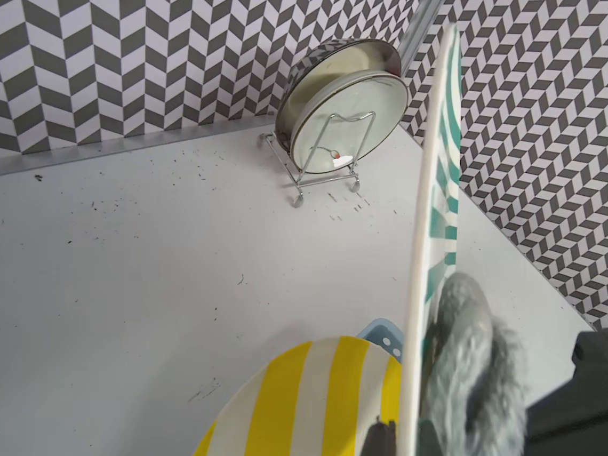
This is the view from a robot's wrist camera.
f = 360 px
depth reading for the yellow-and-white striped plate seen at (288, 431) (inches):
10.3
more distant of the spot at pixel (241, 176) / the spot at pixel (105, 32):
spot at pixel (241, 176)
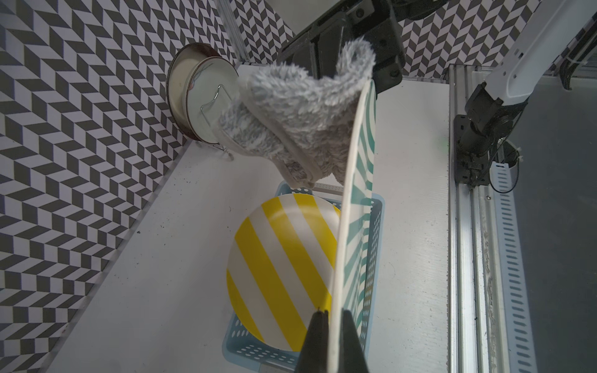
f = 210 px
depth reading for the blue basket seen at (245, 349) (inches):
14.6
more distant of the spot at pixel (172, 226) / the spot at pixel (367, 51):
spot at pixel (172, 226)
